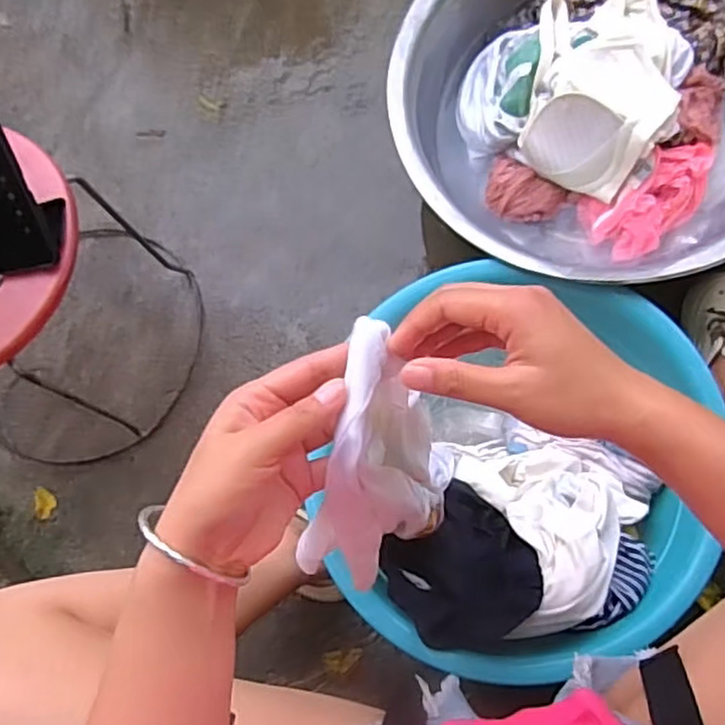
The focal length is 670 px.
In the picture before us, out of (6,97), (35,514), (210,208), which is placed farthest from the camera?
(6,97)

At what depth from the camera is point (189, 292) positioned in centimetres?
101.2

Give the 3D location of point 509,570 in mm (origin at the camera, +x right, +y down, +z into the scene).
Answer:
(151, 213, 655)

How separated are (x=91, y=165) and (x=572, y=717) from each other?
40.38 inches

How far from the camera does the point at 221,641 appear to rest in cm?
34.6

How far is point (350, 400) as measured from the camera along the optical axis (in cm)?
35.9

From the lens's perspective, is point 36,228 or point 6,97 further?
point 6,97

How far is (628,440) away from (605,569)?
1.265 ft

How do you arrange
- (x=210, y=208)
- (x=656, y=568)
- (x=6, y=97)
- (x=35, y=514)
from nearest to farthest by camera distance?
(x=656, y=568) → (x=35, y=514) → (x=210, y=208) → (x=6, y=97)

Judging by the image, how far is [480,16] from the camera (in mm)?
938

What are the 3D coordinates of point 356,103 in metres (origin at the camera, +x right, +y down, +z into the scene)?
(-0.003, -0.370, 1.038)

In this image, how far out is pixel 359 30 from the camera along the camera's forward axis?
107.0cm

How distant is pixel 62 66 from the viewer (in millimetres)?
1164

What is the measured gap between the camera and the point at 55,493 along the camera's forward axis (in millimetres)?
946

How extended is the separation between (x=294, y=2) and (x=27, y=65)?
0.437 m

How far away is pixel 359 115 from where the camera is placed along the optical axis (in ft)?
3.391

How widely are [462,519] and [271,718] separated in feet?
1.080

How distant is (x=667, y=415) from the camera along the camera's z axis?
1.035 ft

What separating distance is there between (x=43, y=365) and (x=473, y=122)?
68.7cm

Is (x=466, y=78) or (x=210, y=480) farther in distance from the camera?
(x=466, y=78)

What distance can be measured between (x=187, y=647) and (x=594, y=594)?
0.445 m

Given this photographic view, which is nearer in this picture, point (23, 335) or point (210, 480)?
point (210, 480)

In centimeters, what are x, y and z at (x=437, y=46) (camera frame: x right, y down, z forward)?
(10.0, -39.3, 89.6)
